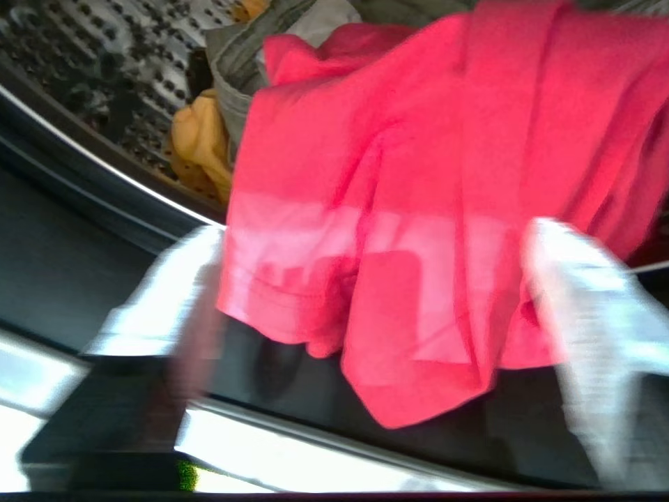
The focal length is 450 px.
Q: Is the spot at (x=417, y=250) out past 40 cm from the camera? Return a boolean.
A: false
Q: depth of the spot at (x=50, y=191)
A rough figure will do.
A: From the viewpoint of this photo, the spot at (x=50, y=191) is 23 cm away.
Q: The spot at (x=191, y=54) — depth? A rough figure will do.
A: From the look of it, the spot at (x=191, y=54) is 37 cm from the camera.
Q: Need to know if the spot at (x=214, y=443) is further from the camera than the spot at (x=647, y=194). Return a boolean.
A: true
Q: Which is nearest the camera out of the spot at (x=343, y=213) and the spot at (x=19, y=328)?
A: Looking at the spot at (x=343, y=213) and the spot at (x=19, y=328), what sits nearer the lens is the spot at (x=343, y=213).
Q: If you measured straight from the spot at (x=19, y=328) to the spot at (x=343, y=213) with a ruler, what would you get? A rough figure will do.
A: Straight-line distance, the spot at (x=19, y=328) to the spot at (x=343, y=213): 20 cm.
